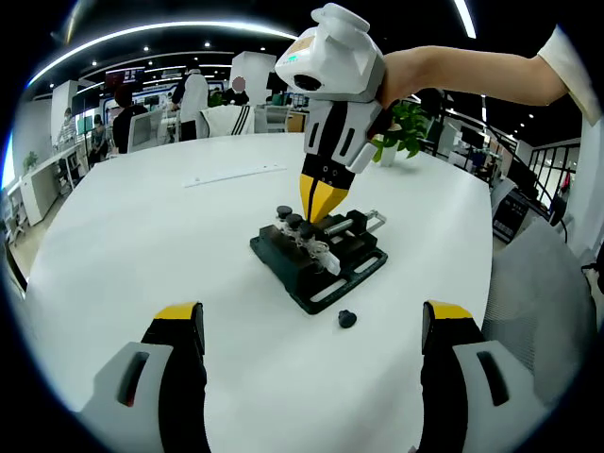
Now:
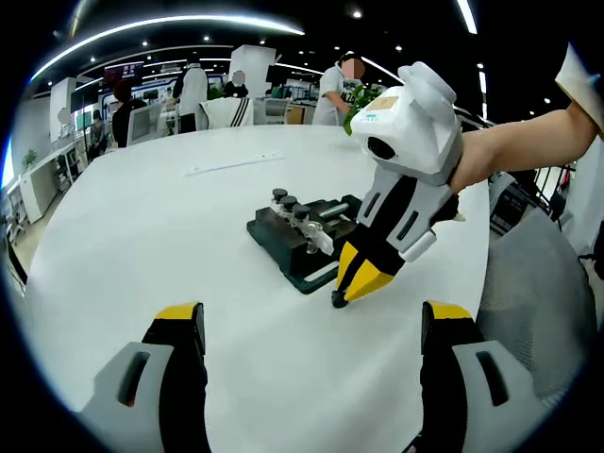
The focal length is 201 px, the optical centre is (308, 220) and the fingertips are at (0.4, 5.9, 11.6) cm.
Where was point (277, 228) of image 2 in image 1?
[282, 247]
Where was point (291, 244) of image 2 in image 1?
[296, 265]
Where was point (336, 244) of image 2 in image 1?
[343, 263]
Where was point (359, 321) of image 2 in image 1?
[362, 337]
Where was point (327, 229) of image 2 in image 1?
[334, 249]
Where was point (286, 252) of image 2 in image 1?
[292, 272]
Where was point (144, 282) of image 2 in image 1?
[145, 297]
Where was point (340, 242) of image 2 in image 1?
[346, 259]
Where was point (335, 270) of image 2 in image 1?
[341, 289]
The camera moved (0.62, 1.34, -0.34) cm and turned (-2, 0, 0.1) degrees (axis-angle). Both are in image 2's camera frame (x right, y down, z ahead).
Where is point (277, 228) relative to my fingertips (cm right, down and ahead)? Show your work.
Same point in image 1: (282, 247)
Lens distortion: small
Without the rotation = (282, 247) rotated by (2, 0, -0.1) degrees = (282, 240)
Parallax in y = 240 - 228 = 12 px
Pixels from centre = 240 - 220 = 20 px
Depth = (focal length * move down - pixels from centre * move ahead) / parallax = (201 * 1.34 - 20 * (-0.34)) / 12 = (269.34 - (-6.8)) / 12 = 276.14 / 12 = 23.0 cm
Right of the camera = (x - centre x) * depth / focal length = (277 - 308) * 23.0 / 201 = -3.5 cm
Down from the camera = (y - centre y) * depth / focal length = (228 - 220) * 23.0 / 201 = 0.9 cm
Offset = (right, down, depth) - fingertips = (-3.5, 0.9, 23.0) - (0.4, 5.9, 11.6) = (-3.9, -5.0, 11.4) cm
If I closed now, would that point be between the fingertips? no
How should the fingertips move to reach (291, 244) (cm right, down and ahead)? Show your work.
Same point in image 1: (296, 265)
Lens distortion: small
Without the rotation = (296, 265) rotated by (2, 0, -0.1) degrees = (296, 258)
Parallax in y = 258 - 244 = 14 px
Pixels from centre = 258 - 220 = 38 px
Depth = (focal length * move down - pixels from centre * move ahead) / parallax = (201 * 1.34 - 38 * (-0.34)) / 14 = (269.34 - (-12.92)) / 14 = 282.26 / 14 = 20.2 cm
Right of the camera = (x - centre x) * depth / focal length = (291 - 308) * 20.2 / 201 = -1.7 cm
Down from the camera = (y - centre y) * depth / focal length = (244 - 220) * 20.2 / 201 = 2.4 cm
Offset = (right, down, depth) - fingertips = (-1.7, 2.4, 20.2) - (0.4, 5.9, 11.6) = (-2.1, -3.5, 8.6) cm
If I closed now, would that point be between the fingertips? no
